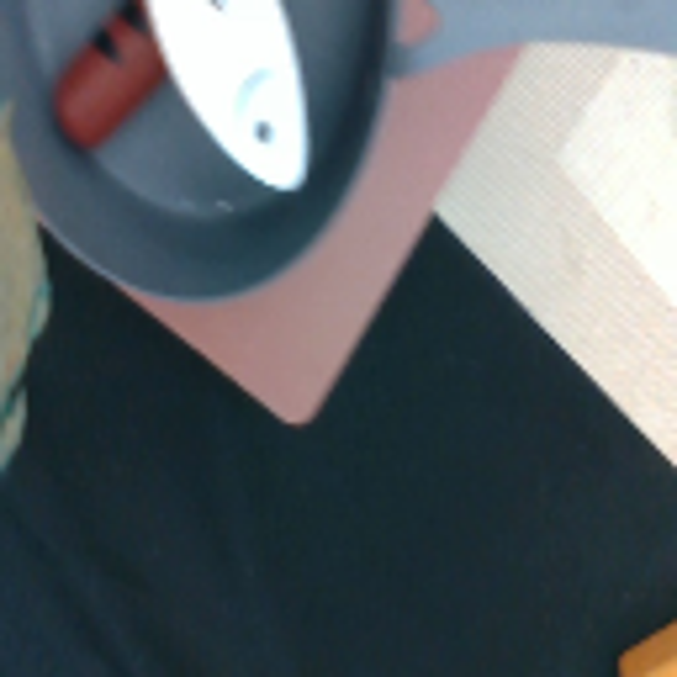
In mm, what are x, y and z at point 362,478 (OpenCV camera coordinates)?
(12, 50, 317)

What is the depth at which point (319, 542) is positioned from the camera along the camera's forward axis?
328 millimetres

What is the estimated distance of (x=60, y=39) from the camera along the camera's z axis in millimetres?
215

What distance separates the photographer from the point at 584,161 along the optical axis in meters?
0.273

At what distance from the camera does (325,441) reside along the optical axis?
0.310 meters

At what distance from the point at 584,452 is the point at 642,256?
77 millimetres

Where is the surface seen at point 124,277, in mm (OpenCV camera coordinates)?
(-70, -16, 211)

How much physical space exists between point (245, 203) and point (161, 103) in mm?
38

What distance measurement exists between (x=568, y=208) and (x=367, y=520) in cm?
14.7

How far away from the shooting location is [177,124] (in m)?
0.223

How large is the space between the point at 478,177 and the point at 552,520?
0.144 m

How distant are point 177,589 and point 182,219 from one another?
165 millimetres

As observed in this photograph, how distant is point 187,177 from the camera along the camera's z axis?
0.750 ft

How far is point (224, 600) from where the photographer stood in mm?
336

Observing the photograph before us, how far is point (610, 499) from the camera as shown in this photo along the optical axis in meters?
0.330

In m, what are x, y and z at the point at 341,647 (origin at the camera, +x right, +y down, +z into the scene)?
(0.002, 0.123, 0.351)

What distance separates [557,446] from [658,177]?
10.4 centimetres

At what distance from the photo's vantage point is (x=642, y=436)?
31.9cm
